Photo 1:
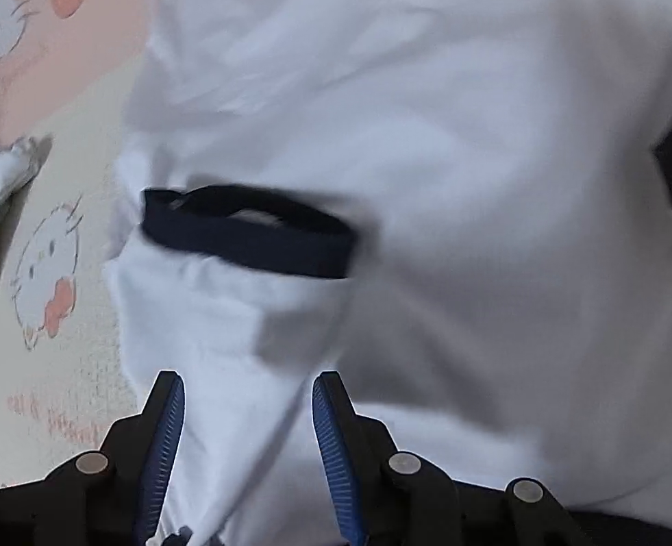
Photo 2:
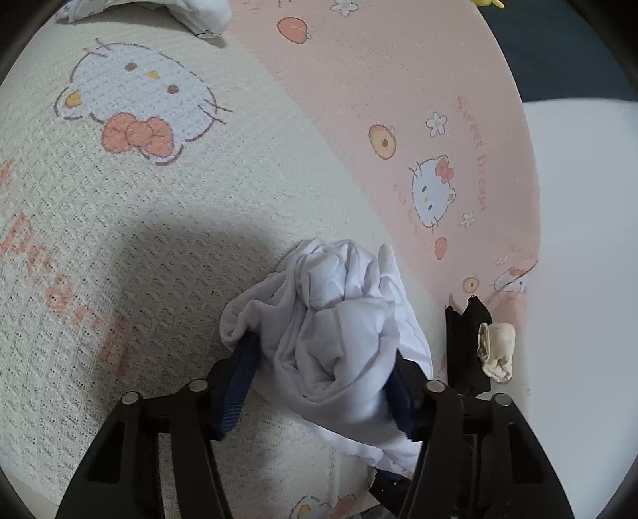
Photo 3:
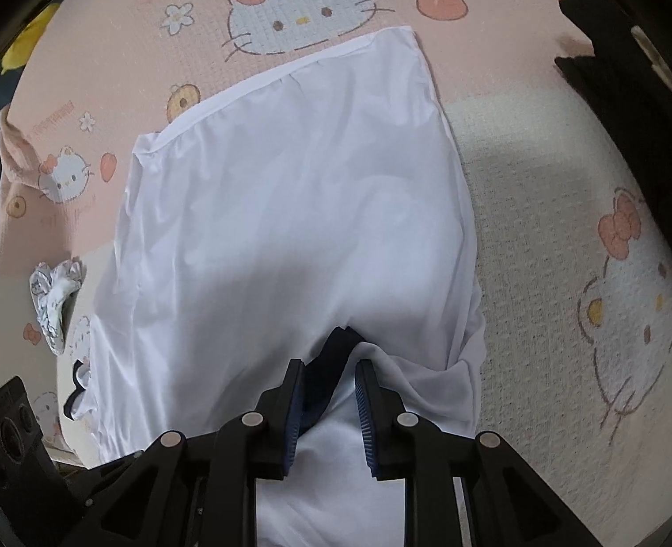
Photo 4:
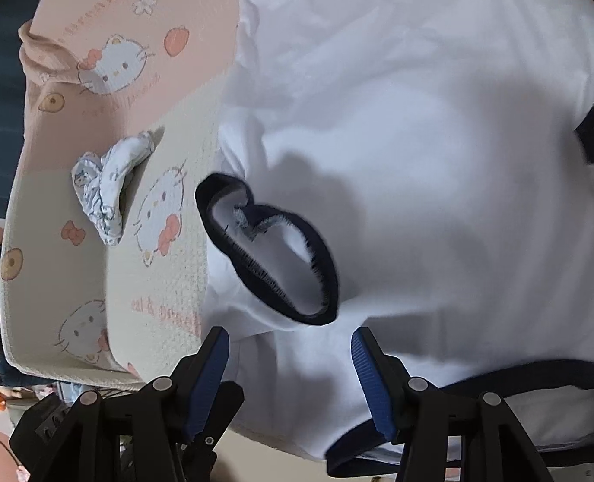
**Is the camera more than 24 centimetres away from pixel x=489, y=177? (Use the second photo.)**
yes

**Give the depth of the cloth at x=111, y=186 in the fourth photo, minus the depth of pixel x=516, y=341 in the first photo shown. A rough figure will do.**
19 centimetres

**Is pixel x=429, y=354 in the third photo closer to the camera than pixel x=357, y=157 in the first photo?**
yes

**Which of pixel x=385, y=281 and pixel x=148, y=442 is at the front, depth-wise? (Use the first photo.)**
pixel x=148, y=442

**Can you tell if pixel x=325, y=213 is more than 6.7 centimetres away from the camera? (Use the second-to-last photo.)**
yes

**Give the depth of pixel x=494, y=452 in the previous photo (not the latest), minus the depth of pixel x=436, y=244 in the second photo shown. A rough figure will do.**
-54 centimetres

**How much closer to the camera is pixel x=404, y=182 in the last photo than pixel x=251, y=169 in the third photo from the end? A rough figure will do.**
7 centimetres

